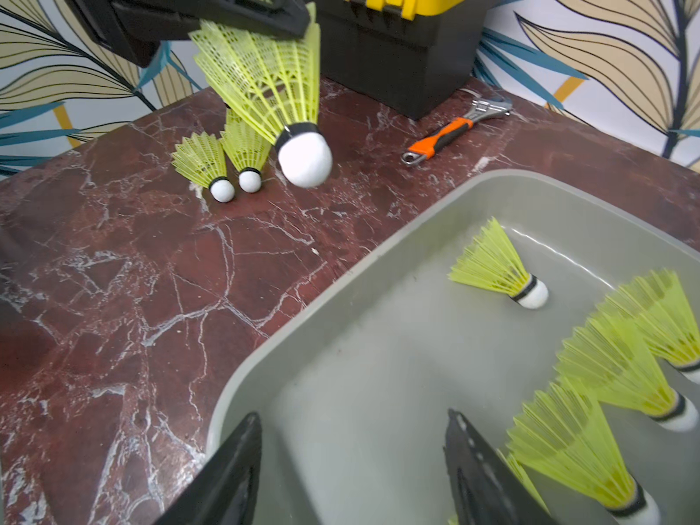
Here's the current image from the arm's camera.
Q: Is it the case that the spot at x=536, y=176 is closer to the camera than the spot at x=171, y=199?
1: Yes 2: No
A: 1
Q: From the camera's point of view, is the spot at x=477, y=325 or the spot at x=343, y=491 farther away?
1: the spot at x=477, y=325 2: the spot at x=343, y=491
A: 1
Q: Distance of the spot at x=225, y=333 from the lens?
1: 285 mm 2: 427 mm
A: 1
